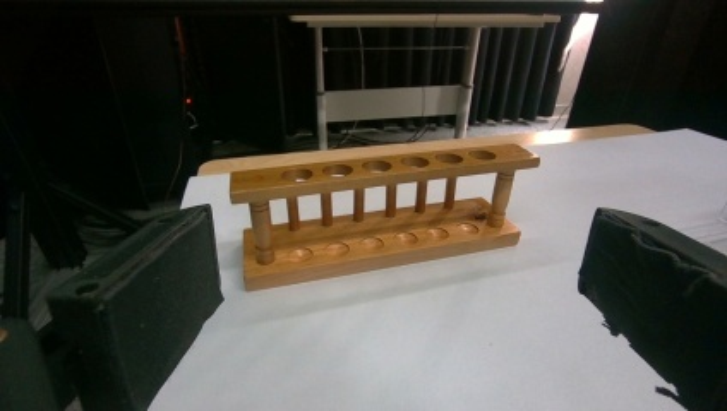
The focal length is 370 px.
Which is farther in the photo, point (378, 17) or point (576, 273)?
point (378, 17)

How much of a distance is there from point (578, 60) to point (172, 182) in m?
2.61

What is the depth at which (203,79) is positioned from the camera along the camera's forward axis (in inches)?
74.34

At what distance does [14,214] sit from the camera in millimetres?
1017

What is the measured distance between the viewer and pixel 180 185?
1.47m

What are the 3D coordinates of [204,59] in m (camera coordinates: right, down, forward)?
(-0.782, -0.726, 1.827)

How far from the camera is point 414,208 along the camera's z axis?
362mm

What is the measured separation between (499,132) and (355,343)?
2.35 metres

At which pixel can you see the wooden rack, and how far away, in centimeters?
(378,213), 35.3 centimeters

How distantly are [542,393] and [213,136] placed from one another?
2107 millimetres

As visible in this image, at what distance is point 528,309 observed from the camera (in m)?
0.27

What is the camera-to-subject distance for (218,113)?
195.4cm

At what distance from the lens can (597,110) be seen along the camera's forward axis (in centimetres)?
148.6

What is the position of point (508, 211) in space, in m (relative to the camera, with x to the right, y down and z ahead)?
(0.152, 0.006, 0.391)

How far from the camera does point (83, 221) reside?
131.9 centimetres

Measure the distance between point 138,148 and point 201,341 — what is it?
50.67 inches

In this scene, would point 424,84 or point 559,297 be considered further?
point 424,84

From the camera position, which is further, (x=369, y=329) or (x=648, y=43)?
(x=648, y=43)
